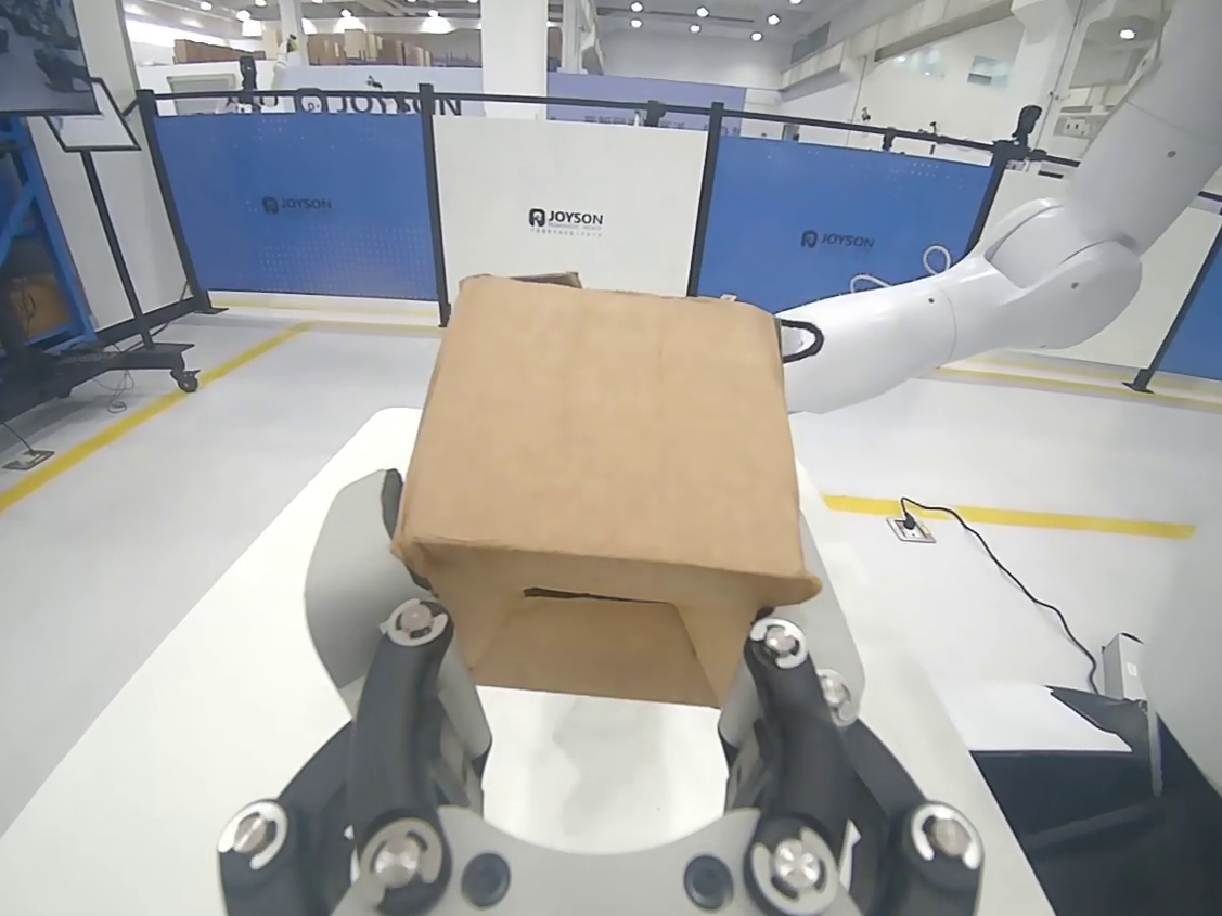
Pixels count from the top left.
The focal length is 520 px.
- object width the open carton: 7.7 centimetres
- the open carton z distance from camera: 10.3 centimetres
